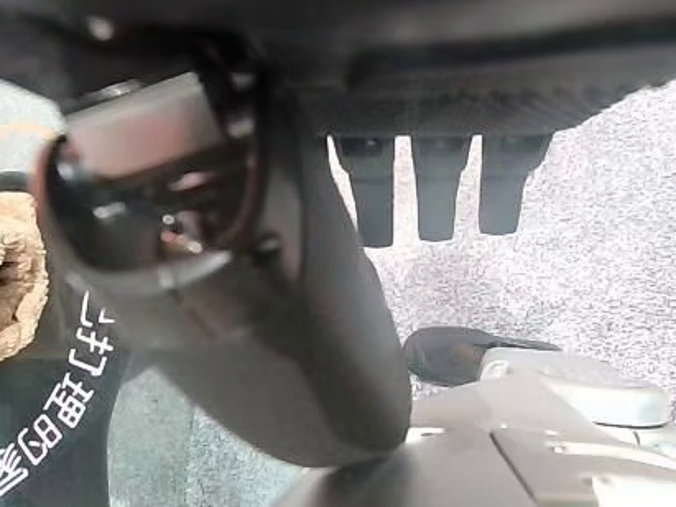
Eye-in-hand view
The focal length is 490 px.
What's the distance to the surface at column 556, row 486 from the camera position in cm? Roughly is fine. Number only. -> 10
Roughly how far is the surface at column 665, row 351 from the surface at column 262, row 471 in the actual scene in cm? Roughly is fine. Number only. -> 51
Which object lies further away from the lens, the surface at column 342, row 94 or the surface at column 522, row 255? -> surface at column 522, row 255
